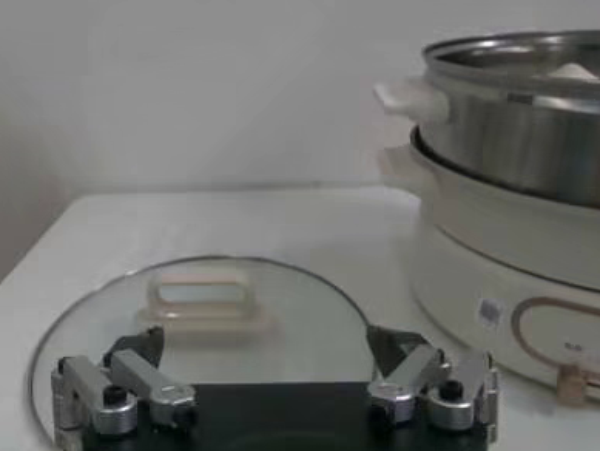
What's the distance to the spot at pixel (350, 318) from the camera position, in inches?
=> Looks like 18.3 in.
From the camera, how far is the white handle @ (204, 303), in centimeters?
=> About 40.6 cm.
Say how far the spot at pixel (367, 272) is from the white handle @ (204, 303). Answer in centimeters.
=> About 19.8 cm apart.
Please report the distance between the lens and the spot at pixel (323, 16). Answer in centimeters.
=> About 66.2 cm from the camera.
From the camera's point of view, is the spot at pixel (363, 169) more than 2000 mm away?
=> No.
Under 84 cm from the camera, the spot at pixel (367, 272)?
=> Yes.
